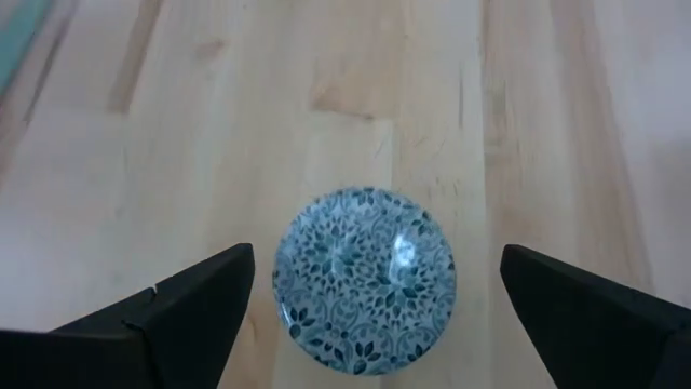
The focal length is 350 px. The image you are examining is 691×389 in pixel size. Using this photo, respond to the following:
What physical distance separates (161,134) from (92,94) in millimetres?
43

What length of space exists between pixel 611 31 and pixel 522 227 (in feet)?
0.522

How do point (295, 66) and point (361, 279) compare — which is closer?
point (361, 279)

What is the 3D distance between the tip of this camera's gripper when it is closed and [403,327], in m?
0.028

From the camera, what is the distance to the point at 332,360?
11.6 cm

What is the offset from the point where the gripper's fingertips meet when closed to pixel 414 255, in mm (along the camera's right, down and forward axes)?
(13, 1, 15)

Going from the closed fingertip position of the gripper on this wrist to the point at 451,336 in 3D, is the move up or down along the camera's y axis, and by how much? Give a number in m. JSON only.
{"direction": "down", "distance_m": 0.043}

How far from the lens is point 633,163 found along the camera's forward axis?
196mm

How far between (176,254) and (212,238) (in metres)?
0.017

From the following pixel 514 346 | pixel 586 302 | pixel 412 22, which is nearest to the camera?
pixel 586 302

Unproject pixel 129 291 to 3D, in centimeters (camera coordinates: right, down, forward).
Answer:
(-9.5, 4.0, 15.0)

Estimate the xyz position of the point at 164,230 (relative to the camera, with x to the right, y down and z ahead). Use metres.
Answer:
(-0.084, 0.015, 0.160)

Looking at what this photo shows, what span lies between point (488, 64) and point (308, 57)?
0.353ft

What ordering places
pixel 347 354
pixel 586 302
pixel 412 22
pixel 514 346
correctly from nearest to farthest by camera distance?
pixel 586 302 → pixel 347 354 → pixel 514 346 → pixel 412 22

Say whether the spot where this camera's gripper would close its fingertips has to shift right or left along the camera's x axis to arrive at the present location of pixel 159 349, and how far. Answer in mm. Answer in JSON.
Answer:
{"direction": "left", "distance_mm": 44}

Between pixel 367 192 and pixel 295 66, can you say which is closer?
pixel 367 192

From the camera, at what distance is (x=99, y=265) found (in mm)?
152

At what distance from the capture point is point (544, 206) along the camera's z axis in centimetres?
18.2

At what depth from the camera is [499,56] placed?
0.695 feet

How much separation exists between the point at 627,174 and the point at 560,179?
0.137 ft

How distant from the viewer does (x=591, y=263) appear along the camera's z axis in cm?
17.5

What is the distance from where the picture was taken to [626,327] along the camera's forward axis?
65mm

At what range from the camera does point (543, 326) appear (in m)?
0.088

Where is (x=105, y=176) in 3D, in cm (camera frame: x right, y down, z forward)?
(-11.6, -1.0, 16.5)

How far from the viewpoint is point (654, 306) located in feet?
0.219

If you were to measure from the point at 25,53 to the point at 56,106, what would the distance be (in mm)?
37

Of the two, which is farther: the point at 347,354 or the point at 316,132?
the point at 316,132
